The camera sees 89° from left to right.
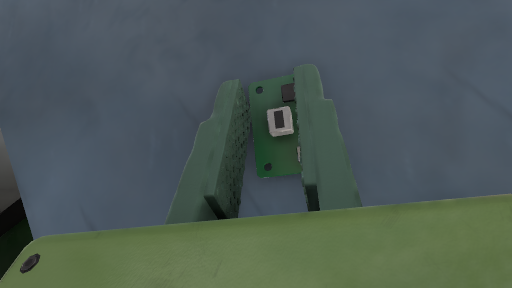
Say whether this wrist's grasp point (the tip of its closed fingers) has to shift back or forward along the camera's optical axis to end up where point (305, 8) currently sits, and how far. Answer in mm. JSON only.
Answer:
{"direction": "forward", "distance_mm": 25}

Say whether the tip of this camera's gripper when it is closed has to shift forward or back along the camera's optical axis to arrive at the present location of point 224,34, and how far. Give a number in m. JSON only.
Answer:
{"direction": "forward", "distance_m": 0.036}

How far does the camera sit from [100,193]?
0.176m

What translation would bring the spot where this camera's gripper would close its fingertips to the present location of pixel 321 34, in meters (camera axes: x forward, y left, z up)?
(0.019, -0.032, 0.032)

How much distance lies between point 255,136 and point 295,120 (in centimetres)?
2.5

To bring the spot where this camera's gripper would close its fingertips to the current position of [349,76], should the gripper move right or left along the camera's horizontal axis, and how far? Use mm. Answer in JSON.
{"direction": "right", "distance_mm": 46}

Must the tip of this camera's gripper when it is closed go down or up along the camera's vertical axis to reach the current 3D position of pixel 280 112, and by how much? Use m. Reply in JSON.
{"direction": "down", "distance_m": 0.018}

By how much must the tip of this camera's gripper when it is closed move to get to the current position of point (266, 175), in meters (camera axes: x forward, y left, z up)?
(0.007, 0.002, -0.054)

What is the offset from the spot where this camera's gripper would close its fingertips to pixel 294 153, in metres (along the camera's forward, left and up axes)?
(0.006, -0.013, -0.041)

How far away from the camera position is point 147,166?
172mm

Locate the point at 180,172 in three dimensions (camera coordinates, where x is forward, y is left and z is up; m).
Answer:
(0.165, 0.048, -0.018)

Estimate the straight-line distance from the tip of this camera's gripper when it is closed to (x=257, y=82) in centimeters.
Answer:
2.2

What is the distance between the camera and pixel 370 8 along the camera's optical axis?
15.6 centimetres

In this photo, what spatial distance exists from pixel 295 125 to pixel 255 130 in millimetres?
24

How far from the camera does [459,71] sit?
0.448 ft

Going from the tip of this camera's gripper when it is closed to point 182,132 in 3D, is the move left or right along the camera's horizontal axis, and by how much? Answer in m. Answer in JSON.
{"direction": "left", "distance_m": 0.057}

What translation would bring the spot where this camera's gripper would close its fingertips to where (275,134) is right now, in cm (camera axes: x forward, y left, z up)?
(0.6, -0.3, -3.0)

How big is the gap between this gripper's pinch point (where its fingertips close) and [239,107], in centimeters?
3.4

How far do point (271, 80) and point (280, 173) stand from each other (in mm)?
57

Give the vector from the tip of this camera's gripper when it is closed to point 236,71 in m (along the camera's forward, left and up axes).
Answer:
(0.028, 0.021, 0.012)
